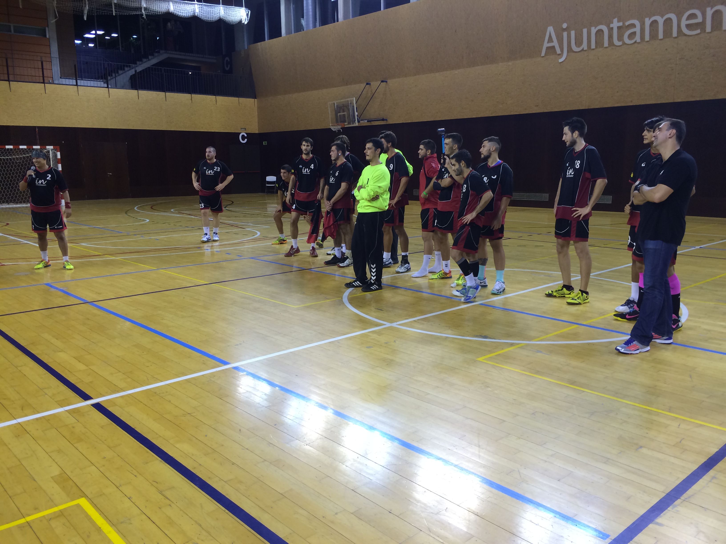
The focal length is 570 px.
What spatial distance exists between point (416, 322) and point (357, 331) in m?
0.62

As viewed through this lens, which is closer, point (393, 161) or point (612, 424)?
point (612, 424)

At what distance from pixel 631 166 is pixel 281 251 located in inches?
402

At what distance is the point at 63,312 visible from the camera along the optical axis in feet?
19.4

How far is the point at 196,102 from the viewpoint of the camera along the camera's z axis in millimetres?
23906

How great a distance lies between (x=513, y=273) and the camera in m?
7.71

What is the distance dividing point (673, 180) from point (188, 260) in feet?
23.4

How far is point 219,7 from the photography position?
1953cm

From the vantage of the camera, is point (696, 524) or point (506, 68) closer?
point (696, 524)

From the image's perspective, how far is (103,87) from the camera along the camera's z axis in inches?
845

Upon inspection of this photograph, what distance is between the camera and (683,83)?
13531 mm

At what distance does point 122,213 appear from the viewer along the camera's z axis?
1705cm

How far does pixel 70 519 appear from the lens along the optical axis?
246cm

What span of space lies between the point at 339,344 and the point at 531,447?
211cm

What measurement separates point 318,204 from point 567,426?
6.29 metres

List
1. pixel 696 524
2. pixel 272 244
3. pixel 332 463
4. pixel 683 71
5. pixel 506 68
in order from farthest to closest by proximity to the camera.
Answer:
pixel 506 68 > pixel 683 71 > pixel 272 244 > pixel 332 463 > pixel 696 524

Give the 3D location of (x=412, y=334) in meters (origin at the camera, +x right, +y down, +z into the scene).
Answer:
(0.44, 0.56, 5.07)

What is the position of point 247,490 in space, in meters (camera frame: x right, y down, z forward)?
(-0.54, 1.03, 2.67)

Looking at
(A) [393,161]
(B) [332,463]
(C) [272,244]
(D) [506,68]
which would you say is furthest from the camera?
(D) [506,68]

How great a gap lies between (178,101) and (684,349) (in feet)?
74.5

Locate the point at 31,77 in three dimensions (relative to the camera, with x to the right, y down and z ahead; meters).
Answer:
(-11.99, -7.03, 20.53)

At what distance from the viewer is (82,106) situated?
2109 centimetres

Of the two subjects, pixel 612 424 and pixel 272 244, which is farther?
pixel 272 244
